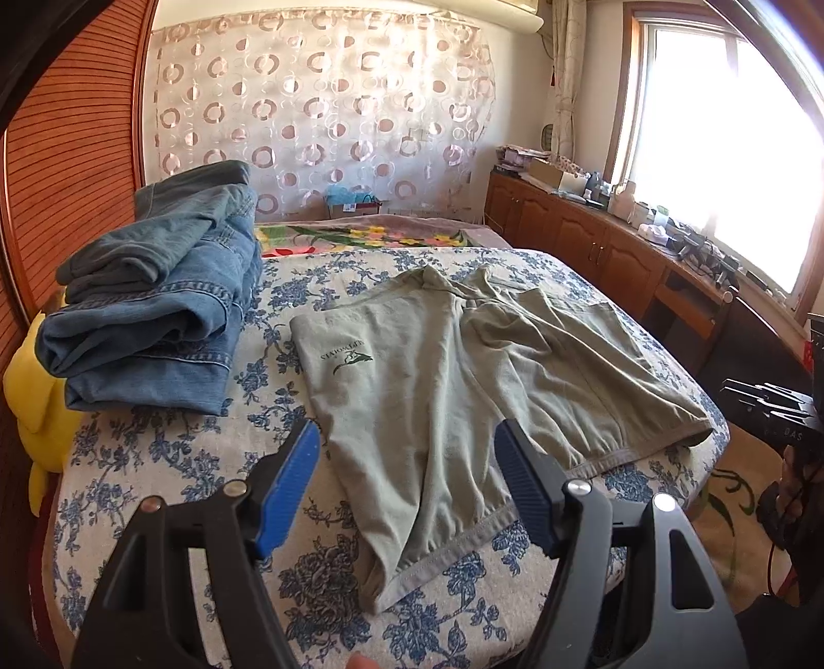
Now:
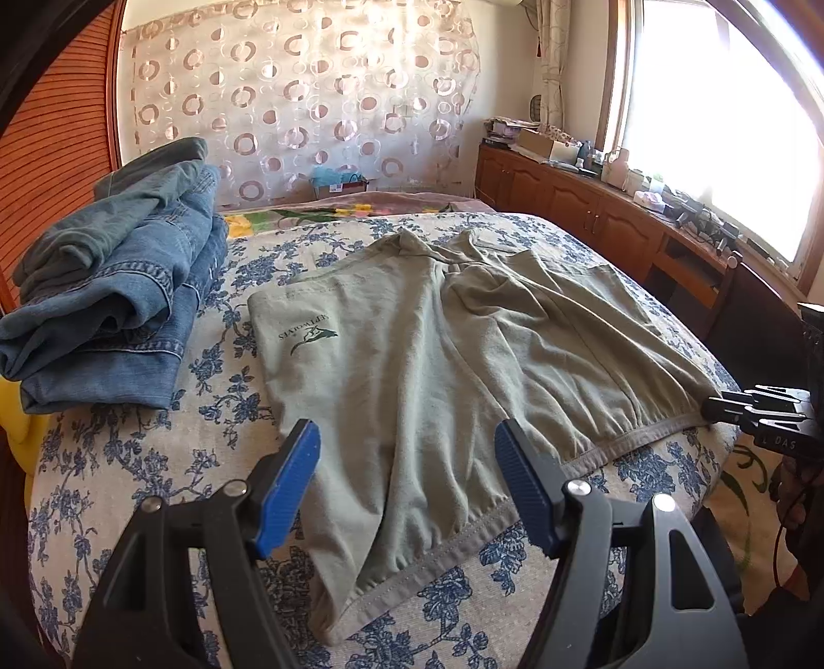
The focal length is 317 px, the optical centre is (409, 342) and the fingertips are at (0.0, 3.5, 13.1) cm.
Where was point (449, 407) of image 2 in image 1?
[468, 424]
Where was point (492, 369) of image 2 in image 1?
[503, 394]
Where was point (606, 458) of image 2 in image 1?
[595, 471]
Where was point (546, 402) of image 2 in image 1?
[547, 423]
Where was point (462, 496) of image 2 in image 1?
[479, 494]
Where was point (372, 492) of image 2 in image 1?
[411, 488]
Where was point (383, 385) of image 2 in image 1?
[415, 404]
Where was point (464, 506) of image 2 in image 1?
[481, 502]
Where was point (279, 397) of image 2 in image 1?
[327, 410]
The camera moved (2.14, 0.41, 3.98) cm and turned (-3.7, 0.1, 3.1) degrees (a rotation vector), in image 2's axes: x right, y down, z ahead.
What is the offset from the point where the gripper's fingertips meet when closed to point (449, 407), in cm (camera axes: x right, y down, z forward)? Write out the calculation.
Match in image 1: (468, 424)
Lens distortion: too large to triangulate
Depth by eye ~ 17.9 cm
Right of the camera = (x - centre x) * depth / focal length = (449 - 409) * 17.9 / 317 = 2.3 cm
Down from the camera = (y - centre y) * depth / focal length = (407 - 342) * 17.9 / 317 = 3.7 cm
Offset = (right, down, depth) - fingertips = (2.3, 3.7, 17.9) - (0.0, 3.5, 13.1) = (2.3, 0.2, 4.8) cm
Would the fingertips close on that exact spot? no
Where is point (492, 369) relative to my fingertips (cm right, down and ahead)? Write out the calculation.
Match in image 1: (503, 394)
Lens distortion: too large to triangulate
Depth by eye ~ 19.5 cm
Right of the camera = (x - centre x) * depth / focal length = (492 - 409) * 19.5 / 317 = 5.1 cm
Down from the camera = (y - centre y) * depth / focal length = (369 - 342) * 19.5 / 317 = 1.7 cm
Offset = (right, down, depth) - fingertips = (5.1, 1.7, 19.5) - (0.0, 3.5, 13.1) = (5.1, -1.8, 6.4) cm
Would the fingertips close on that exact spot? no
